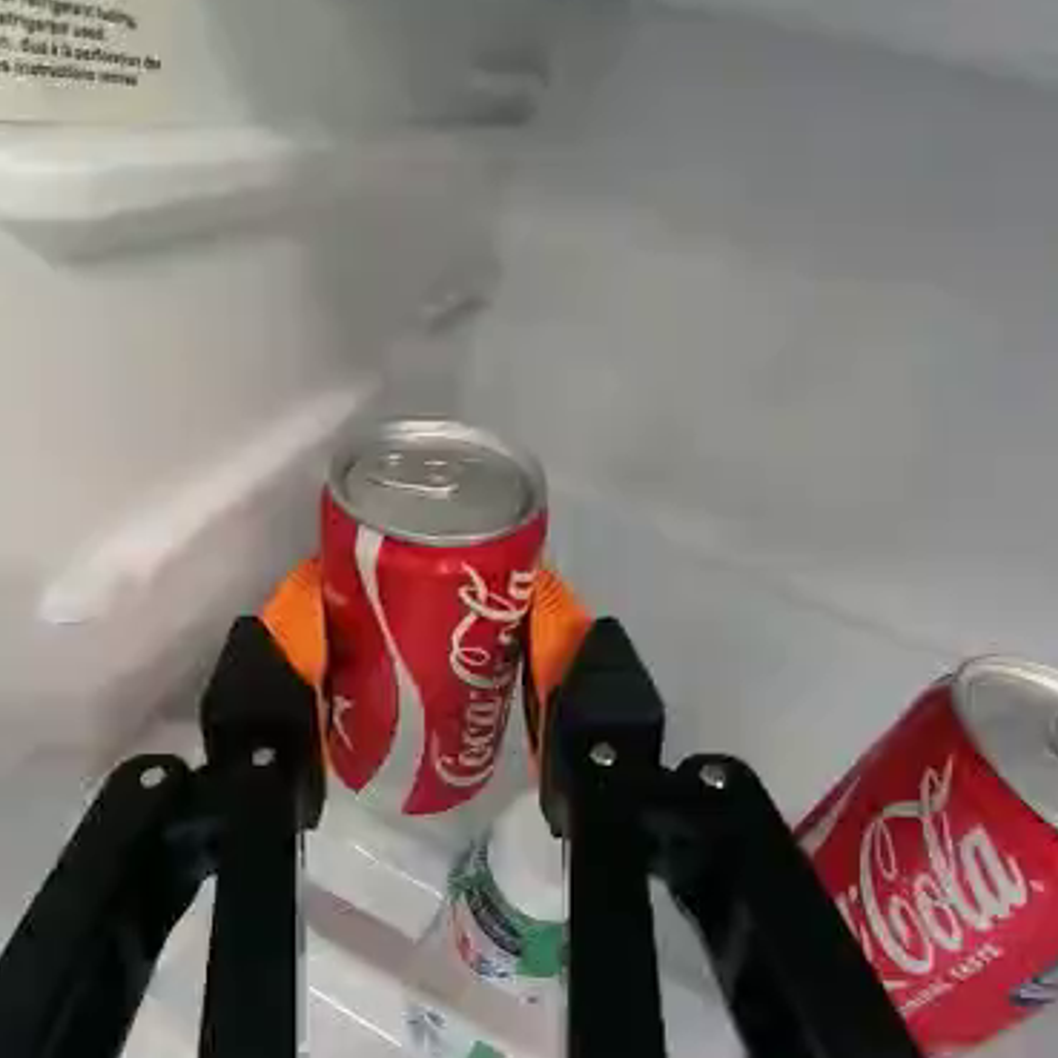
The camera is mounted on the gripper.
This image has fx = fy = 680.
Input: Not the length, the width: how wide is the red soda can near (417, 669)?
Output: Roughly 46 millimetres.
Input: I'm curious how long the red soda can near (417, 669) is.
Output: Roughly 109 millimetres.
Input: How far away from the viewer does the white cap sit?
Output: Roughly 235 millimetres.
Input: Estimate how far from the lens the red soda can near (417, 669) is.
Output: Roughly 162 millimetres.
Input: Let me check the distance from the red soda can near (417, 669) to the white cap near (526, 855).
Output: Roughly 116 millimetres.
